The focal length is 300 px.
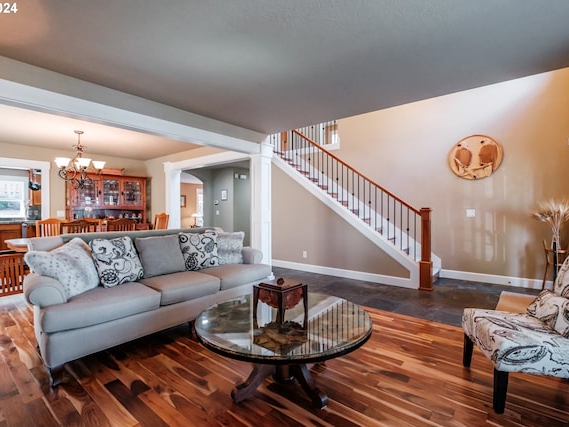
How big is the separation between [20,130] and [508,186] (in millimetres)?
7427

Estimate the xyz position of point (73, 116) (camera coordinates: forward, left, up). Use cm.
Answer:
(285, 199, 91)

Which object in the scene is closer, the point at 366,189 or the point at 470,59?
the point at 470,59

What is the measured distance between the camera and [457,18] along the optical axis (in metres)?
1.84

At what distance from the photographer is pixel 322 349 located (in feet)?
5.04

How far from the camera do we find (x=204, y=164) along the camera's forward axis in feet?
19.2

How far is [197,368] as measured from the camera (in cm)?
220

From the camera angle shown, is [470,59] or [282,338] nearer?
[282,338]

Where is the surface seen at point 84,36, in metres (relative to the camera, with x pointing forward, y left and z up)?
(2.12, 1.40, 1.24)

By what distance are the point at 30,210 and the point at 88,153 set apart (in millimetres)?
1901

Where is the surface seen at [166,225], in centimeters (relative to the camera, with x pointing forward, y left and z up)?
(529, 207, -21)

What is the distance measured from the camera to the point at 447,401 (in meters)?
1.76

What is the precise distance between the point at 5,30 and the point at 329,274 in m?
4.82

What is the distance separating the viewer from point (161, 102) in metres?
3.40

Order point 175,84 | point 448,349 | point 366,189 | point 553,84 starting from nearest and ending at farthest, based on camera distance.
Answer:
1. point 448,349
2. point 175,84
3. point 553,84
4. point 366,189

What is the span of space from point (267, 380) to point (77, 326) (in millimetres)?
1392

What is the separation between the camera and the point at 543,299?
2005mm

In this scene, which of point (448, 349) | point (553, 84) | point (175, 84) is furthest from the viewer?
point (553, 84)

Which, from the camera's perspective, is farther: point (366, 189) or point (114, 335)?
point (366, 189)

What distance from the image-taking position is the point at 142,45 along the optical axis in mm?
2214

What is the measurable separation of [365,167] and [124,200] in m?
5.31

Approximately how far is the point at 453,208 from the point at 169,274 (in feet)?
14.8

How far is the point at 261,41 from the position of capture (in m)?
2.14
